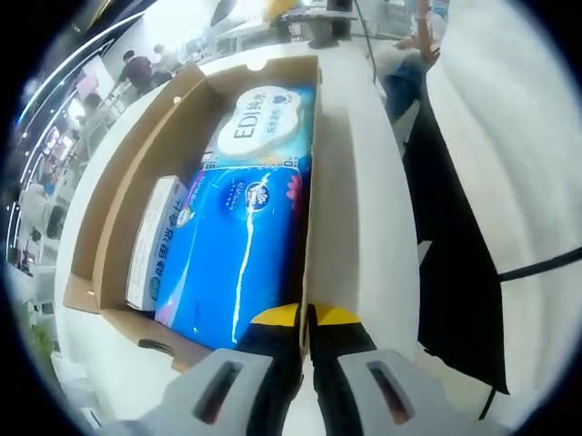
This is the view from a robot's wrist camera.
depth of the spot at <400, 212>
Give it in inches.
6.7 inches from the camera.

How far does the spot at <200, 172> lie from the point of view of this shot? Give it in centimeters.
I'd say 15.0 centimeters.

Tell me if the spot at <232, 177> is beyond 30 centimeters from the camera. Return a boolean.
False

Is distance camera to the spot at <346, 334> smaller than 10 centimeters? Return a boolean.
True

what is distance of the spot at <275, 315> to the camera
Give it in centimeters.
Depth: 8.7 centimeters.

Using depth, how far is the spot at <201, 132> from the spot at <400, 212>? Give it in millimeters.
I get 246 millimeters.

